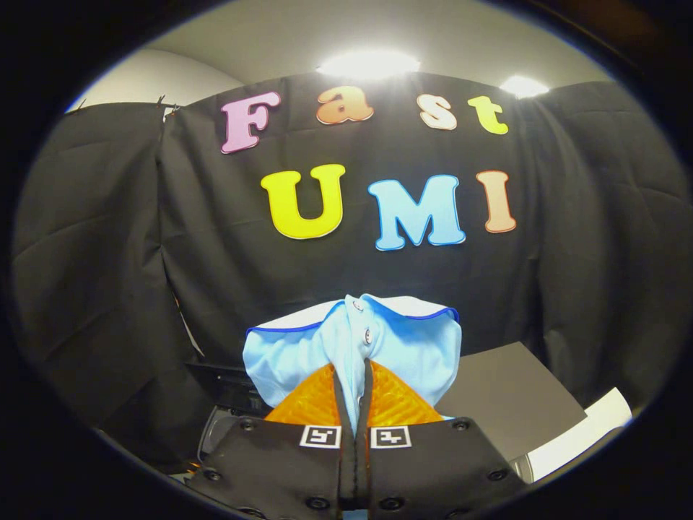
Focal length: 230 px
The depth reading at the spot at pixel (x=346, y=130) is 74.5cm.
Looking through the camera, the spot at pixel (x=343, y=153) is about 77.1cm away.
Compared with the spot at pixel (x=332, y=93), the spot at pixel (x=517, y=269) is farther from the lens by 13.7cm.
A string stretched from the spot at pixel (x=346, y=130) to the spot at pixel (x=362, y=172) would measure 21.0cm.
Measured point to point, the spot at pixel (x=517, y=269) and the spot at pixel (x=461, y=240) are 33.4cm apart.
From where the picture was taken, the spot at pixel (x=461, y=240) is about 82.3cm away.
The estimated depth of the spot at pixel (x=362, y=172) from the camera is 79.2cm.
